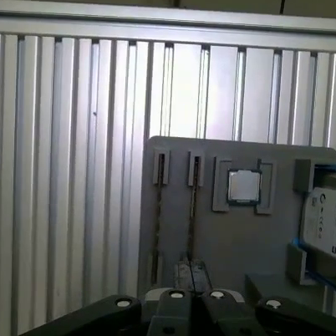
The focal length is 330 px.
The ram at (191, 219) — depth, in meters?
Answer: 0.351 meters.
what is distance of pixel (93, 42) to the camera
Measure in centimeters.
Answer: Approximately 36.1 centimeters.
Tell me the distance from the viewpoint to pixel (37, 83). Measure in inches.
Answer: About 14.1 inches from the camera.
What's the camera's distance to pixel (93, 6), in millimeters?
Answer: Somewhere near 352 millimeters.
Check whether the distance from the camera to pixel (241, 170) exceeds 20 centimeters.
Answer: Yes
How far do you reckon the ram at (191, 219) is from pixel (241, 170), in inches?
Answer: Close to 2.9 inches.
